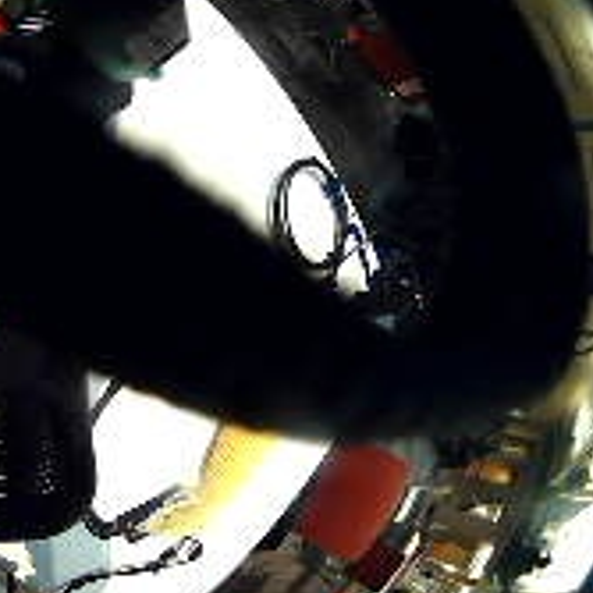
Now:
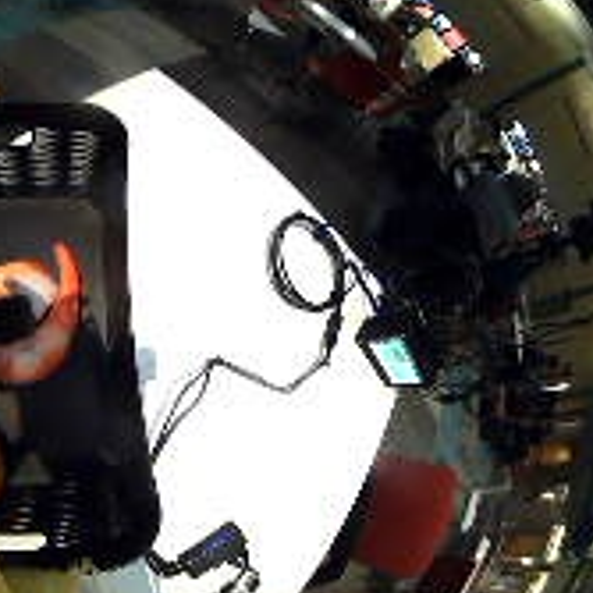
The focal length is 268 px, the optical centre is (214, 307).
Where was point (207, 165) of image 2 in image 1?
[224, 82]
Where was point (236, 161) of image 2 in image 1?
[256, 87]
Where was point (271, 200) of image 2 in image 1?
[286, 144]
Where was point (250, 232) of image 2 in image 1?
[257, 164]
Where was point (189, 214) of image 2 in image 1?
[193, 127]
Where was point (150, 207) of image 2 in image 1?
[149, 109]
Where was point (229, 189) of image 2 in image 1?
[242, 113]
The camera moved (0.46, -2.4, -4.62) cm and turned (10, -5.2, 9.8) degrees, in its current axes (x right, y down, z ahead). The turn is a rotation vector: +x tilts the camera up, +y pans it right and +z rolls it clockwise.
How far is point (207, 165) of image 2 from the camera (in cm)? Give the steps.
Match in image 1: (224, 82)
Lens distortion: too large to triangulate
Estimated depth ≈ 36.5 cm
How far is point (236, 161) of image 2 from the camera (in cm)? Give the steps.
Match in image 1: (256, 87)
Lens distortion: too large to triangulate
Estimated depth ≈ 38.9 cm
